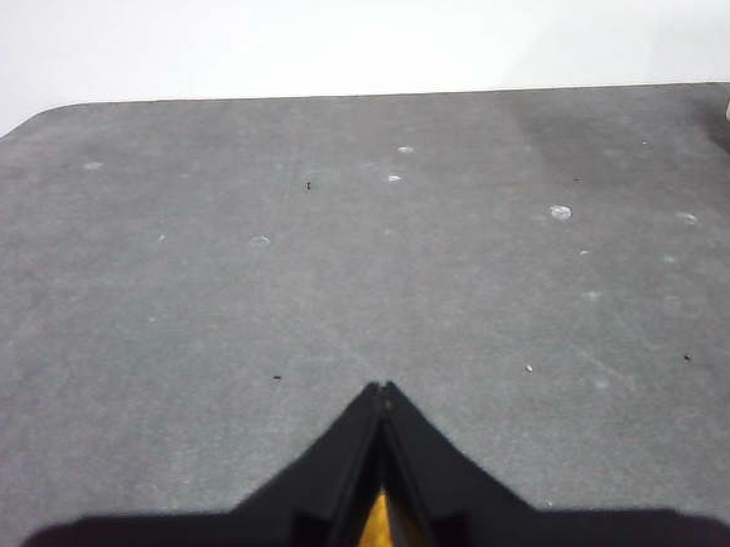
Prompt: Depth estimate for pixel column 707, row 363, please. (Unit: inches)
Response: 11.8

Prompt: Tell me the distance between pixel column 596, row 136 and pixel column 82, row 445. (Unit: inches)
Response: 20.8

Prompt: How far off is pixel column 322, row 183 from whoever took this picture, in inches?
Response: 19.9

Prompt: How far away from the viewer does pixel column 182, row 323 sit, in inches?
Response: 13.6

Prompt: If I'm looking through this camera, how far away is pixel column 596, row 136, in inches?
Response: 22.8

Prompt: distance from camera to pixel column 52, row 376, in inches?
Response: 12.2

